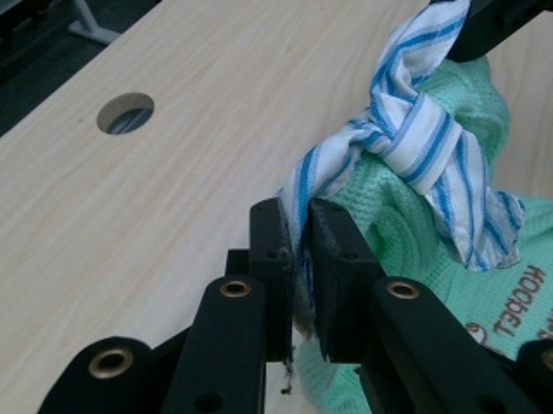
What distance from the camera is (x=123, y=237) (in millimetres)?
243

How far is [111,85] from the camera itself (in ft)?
1.085

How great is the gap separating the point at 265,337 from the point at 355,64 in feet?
0.963

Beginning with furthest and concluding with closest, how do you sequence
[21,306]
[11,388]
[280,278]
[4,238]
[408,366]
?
[4,238] > [21,306] > [11,388] > [280,278] > [408,366]

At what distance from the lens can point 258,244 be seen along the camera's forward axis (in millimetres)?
82

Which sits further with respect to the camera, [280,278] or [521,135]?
[521,135]

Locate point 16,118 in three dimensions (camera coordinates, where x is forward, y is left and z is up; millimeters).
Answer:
(1330, 954, 327)

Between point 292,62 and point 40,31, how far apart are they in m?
1.812

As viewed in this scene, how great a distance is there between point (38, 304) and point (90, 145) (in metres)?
0.129

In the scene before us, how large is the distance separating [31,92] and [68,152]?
1419 millimetres

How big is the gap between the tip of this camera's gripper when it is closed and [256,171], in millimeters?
152

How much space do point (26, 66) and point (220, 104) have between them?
1632mm

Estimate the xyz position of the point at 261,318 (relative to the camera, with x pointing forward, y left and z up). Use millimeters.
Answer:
(63, 3, -19)

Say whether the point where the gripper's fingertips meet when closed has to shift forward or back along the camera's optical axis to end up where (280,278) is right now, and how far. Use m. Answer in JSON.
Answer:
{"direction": "back", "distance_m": 0.037}

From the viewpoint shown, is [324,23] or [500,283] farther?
[324,23]

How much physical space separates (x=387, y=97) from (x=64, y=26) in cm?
197.0

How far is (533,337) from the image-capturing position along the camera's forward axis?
7.46 inches

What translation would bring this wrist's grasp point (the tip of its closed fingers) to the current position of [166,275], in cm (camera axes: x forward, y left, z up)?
(11.1, 7.2, -3.4)

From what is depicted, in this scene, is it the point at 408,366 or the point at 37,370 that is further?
the point at 37,370

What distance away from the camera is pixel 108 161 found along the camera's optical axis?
0.281m

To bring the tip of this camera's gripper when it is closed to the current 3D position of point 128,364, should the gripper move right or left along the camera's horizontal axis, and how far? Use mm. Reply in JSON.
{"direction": "left", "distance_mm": 28}

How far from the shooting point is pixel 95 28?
1513 mm

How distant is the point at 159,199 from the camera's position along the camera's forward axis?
25.6 centimetres

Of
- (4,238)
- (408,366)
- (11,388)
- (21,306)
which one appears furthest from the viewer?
(4,238)

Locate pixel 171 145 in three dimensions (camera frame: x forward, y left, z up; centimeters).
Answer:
(28.2, 8.0, 4.7)

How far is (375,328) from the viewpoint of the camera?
0.223 feet

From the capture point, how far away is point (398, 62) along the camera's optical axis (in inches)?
4.00
